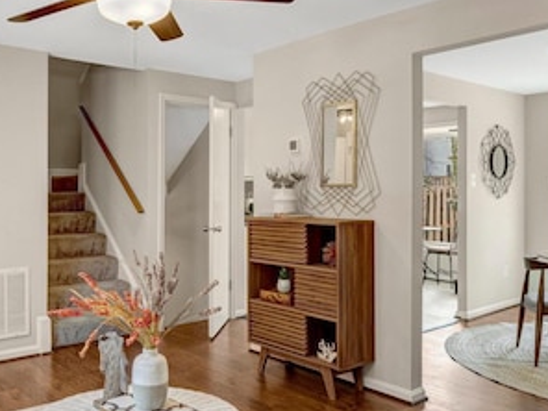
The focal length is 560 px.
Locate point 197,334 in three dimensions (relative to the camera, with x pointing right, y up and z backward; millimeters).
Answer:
(-732, -1205, -5118)

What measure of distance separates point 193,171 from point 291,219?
2.03 metres

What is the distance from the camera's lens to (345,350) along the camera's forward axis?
142 inches

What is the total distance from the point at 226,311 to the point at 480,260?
2750 mm

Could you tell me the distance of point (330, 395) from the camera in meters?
3.56

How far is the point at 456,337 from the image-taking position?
5.23 m

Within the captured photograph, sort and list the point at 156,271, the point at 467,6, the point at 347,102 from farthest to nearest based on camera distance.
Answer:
the point at 347,102 → the point at 467,6 → the point at 156,271

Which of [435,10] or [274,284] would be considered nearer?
[435,10]

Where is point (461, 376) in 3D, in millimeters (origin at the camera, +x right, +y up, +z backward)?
(1322, -1233, -4152)

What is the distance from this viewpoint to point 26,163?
4197 mm

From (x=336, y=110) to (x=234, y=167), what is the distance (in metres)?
1.61

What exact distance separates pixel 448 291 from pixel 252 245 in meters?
4.29

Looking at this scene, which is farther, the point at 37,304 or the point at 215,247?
the point at 215,247

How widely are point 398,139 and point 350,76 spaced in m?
0.59

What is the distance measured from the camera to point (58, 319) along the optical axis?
4.45m

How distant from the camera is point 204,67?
505cm

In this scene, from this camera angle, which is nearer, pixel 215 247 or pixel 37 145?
pixel 37 145

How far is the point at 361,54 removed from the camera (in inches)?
151

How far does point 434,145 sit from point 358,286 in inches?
217

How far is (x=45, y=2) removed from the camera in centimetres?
319

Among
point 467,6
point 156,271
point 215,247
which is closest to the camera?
point 156,271

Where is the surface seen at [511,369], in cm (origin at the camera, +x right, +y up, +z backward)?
(173, -122, -433)

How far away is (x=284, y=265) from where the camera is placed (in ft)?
13.0
